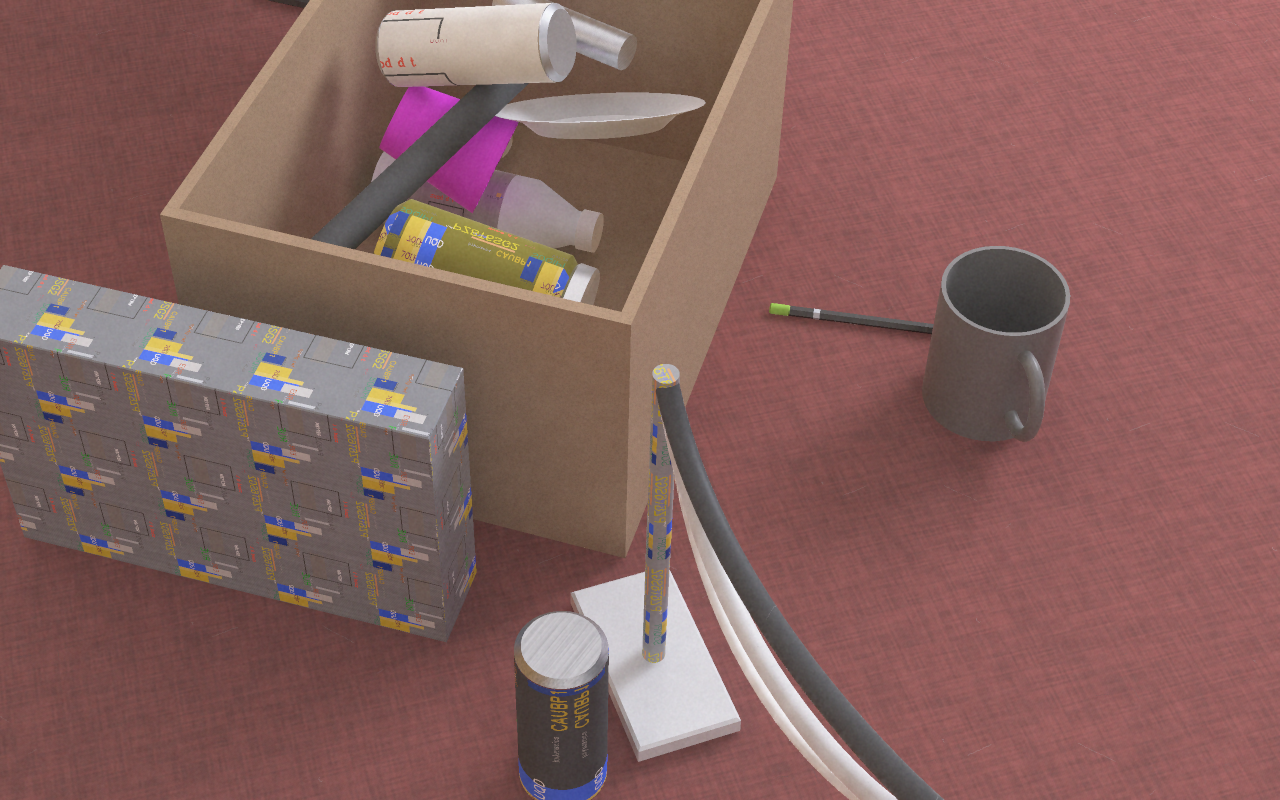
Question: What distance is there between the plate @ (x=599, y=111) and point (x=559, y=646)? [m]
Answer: 0.51 metres

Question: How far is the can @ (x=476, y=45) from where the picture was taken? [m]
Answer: 1.36 metres

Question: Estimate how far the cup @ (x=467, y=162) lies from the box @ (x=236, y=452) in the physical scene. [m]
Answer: 0.32 metres

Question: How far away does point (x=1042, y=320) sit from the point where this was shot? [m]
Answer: 1.40 metres

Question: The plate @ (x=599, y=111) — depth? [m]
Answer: 1.48 metres

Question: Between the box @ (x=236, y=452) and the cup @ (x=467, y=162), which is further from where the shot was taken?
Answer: The cup

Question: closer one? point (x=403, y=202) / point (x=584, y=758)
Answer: Point (x=584, y=758)

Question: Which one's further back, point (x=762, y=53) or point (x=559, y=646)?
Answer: Point (x=762, y=53)

